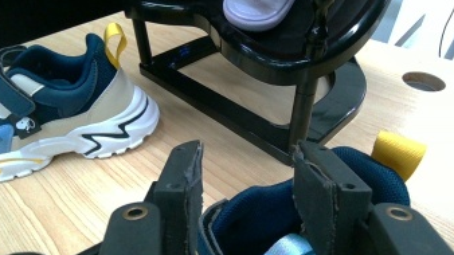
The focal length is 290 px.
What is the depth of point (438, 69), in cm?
39.5
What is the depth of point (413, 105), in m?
0.339
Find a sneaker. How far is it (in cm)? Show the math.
Location: (59, 104)
Endpoints: (27, 48), (52, 155)
Span in the image = sqrt((52 - 27)^2 + (155 - 48)^2) = 110 px
Real span ≈ 10.1 cm
Distance = focal length * real span / span in the image = 290 * 10.1 / 110 = 26.6 cm
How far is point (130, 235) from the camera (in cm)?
6.3
